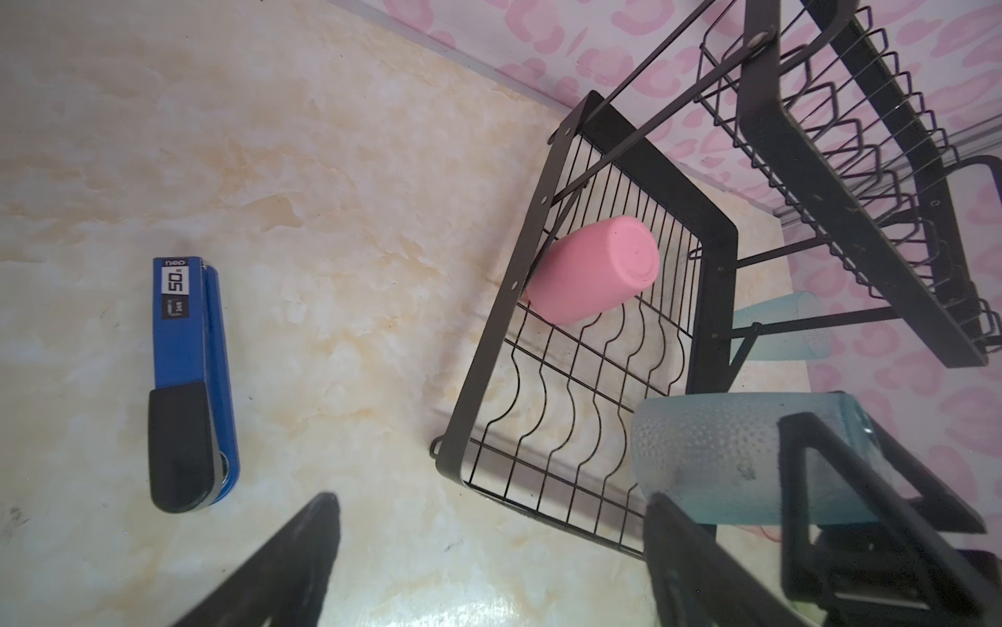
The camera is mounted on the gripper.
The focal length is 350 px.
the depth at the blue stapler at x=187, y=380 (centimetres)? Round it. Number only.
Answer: 20
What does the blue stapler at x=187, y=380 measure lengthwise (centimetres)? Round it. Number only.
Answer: 14
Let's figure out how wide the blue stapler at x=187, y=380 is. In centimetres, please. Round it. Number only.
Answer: 5
